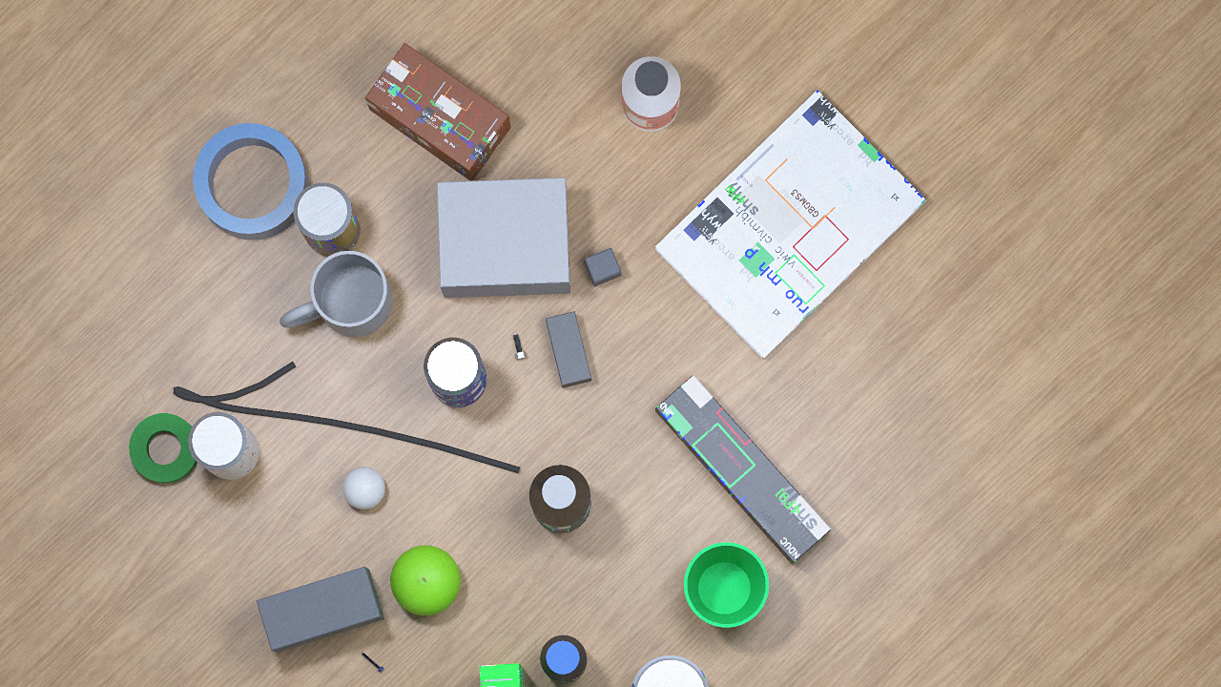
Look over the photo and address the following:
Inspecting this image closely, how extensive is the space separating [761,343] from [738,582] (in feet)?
0.731

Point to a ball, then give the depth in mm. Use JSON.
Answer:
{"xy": [363, 488], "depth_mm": 3760}

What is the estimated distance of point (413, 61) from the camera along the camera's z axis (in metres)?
3.764

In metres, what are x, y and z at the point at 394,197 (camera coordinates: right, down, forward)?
(-0.203, -0.138, 3.828)

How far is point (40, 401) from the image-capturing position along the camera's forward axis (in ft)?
12.497

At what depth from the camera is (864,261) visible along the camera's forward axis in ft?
12.534

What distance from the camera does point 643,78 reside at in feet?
12.103

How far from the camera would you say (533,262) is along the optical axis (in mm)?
3728

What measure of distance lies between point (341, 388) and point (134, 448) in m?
0.201

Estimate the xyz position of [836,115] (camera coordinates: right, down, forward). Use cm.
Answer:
(21.1, -21.3, 381.7)

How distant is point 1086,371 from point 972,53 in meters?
0.318

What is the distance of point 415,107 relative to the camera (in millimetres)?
3759

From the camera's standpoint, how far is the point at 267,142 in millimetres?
3788

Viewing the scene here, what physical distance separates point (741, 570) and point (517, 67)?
51.8 cm

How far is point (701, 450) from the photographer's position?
3763 millimetres
